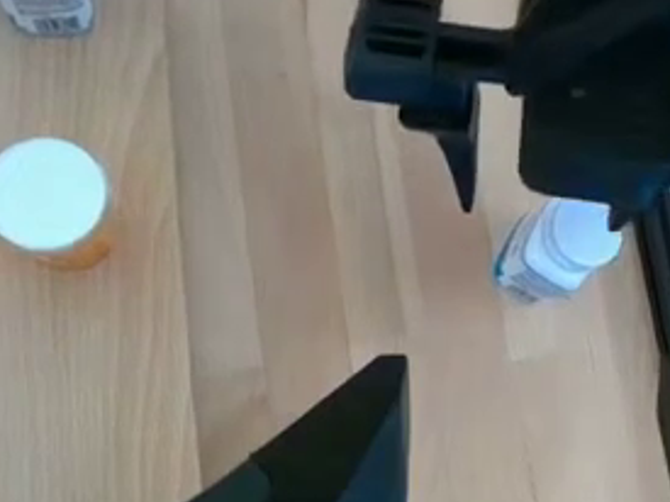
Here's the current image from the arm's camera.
The surface at x=52, y=310 sits 38.2 cm from the camera.
The nearer to the camera, of the surface at x=469, y=130 and the surface at x=544, y=395, is the surface at x=469, y=130.
From the viewpoint of this photo, the surface at x=434, y=154 is 47.5 cm away.
The surface at x=274, y=164 is at a depth of 46.0 cm.
The surface at x=123, y=320 sits 38.6 cm from the camera.
The picture puts the surface at x=585, y=456 at a depth of 44.9 cm.
